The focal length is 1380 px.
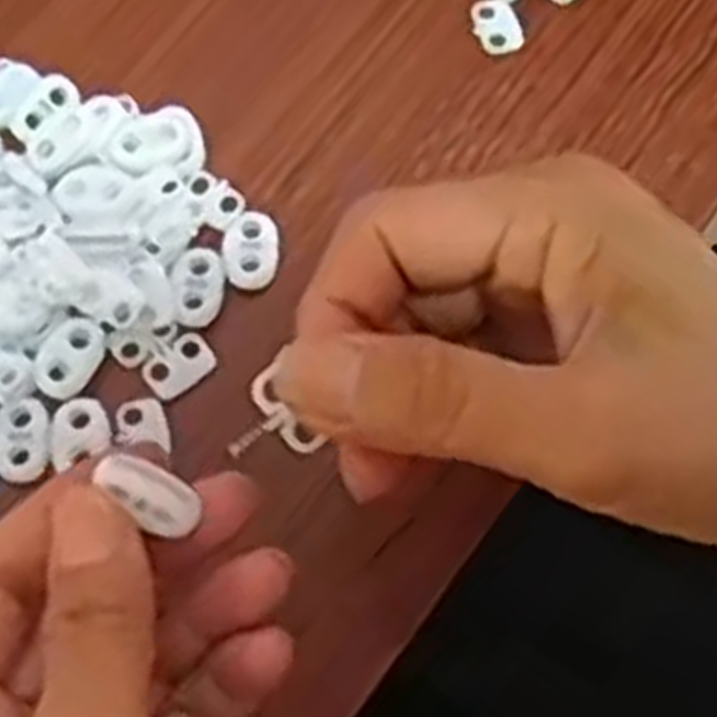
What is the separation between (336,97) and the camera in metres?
0.407

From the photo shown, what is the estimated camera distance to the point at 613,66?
0.413 meters

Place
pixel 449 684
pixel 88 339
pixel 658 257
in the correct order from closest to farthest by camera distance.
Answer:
pixel 658 257 < pixel 88 339 < pixel 449 684

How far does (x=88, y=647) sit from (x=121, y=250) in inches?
5.67

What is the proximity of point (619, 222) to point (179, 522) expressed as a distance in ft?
0.346

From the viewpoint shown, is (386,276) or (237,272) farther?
(237,272)

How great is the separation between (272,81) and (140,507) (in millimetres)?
172

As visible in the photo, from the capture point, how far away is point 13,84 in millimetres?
401

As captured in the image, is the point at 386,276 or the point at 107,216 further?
the point at 107,216

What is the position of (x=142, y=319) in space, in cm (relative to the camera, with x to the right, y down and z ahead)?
(-5.8, -1.1, 37.1)

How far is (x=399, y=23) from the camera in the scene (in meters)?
0.415

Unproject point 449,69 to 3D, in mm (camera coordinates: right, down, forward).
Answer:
(27, -86, 409)

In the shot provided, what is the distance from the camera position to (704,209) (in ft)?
1.320

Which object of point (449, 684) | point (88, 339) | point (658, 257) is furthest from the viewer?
point (449, 684)

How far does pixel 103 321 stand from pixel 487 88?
0.435ft

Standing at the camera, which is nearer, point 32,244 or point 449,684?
point 32,244

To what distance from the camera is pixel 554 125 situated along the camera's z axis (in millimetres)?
406

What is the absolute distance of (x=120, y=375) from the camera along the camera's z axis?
14.68 inches

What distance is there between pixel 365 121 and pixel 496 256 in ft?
0.464

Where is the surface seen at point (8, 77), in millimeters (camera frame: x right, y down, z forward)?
(-102, -82, 402)

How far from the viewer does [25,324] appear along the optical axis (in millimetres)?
367

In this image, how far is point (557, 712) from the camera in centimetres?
41.2
